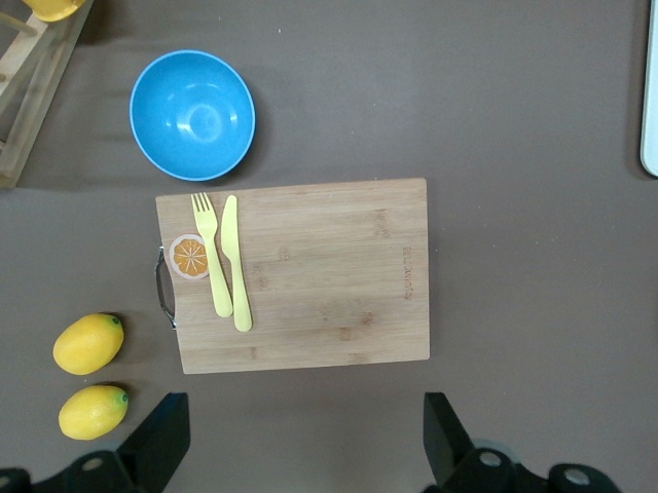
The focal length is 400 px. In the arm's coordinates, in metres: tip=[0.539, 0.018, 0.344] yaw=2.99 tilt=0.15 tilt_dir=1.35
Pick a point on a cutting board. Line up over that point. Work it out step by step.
Cutting board: pixel (334, 252)
Where the gripper would land: (326, 237)
Error right in the picture: about 0.010 m
Error up in the picture: about -0.019 m
Picture right, in the arm's axes = (cos(yaw), sin(yaw)) = (cos(2.99), sin(2.99)) = (-0.989, 0.151)
Picture up, in the arm's axes = (-sin(yaw), cos(yaw)) = (-0.151, -0.989)
Move = error right * picture right + error up * picture up = 0.010 * (-0.989, 0.151) + (-0.019) * (-0.151, -0.989) = (-0.007, 0.020) m
Target = tip + move = (0.539, 0.018) + (-0.007, 0.020) = (0.532, 0.038) m
Length of the move = sqrt((-0.007)^2 + 0.020^2) = 0.021 m
Lined up already (within 0.02 m)? 0.021 >= 0.02, so no
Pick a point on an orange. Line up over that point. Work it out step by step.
Orange: pixel (188, 257)
Where the gripper would land: (326, 237)
Error right in the picture: about -0.170 m
Error up in the picture: about -0.020 m
Picture right, in the arm's axes = (cos(yaw), sin(yaw)) = (cos(2.99), sin(2.99)) = (-0.989, 0.151)
Picture up, in the arm's axes = (-sin(yaw), cos(yaw)) = (-0.151, -0.989)
Move = error right * picture right + error up * picture up = -0.170 * (-0.989, 0.151) + (-0.020) * (-0.151, -0.989) = (0.171, -0.006) m
Target = tip + move = (0.539, 0.018) + (0.171, -0.006) = (0.710, 0.012) m
Length of the move = sqrt(0.171^2 + (-0.006)^2) = 0.171 m
Lined up already (within 0.02 m)? 0.171 >= 0.02, so no
